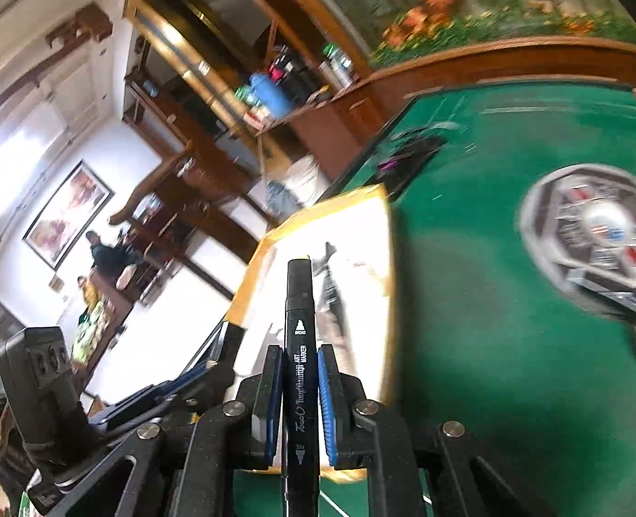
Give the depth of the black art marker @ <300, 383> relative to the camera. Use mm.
104 mm
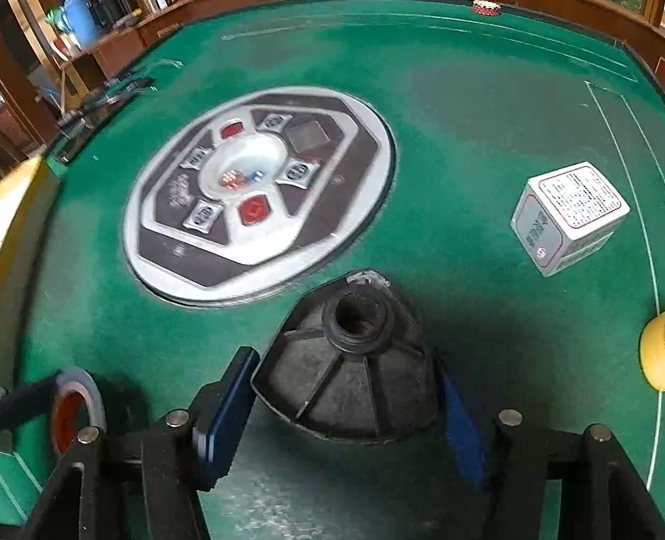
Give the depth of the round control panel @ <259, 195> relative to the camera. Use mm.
189 mm
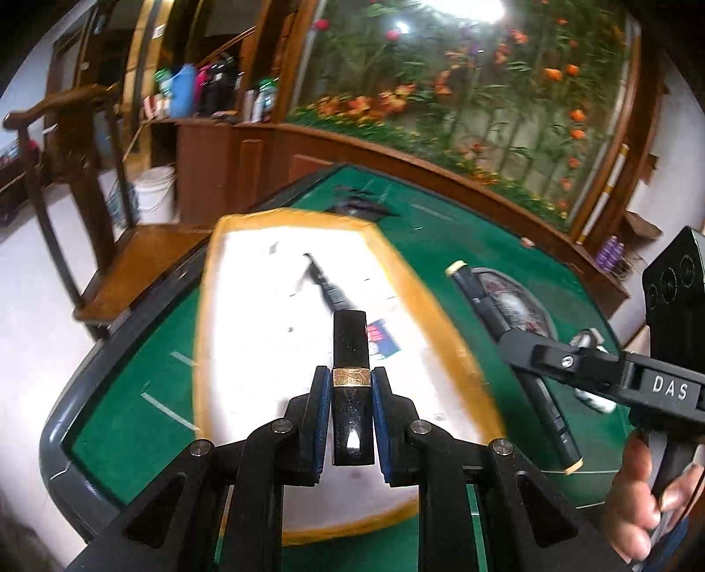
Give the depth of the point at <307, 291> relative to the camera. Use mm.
260 mm
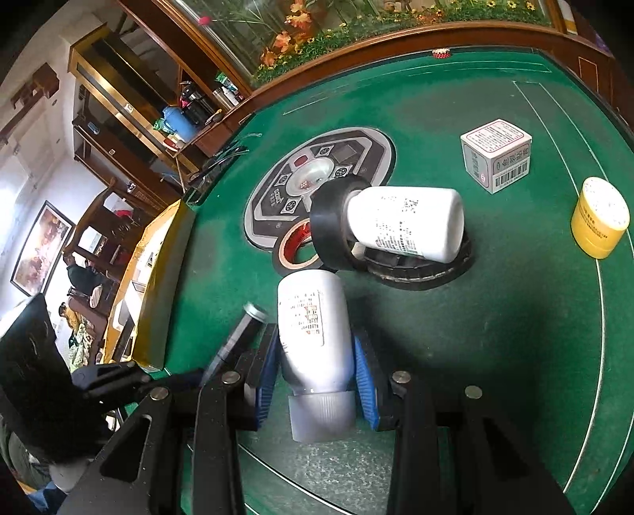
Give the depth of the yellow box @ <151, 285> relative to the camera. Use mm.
256 mm
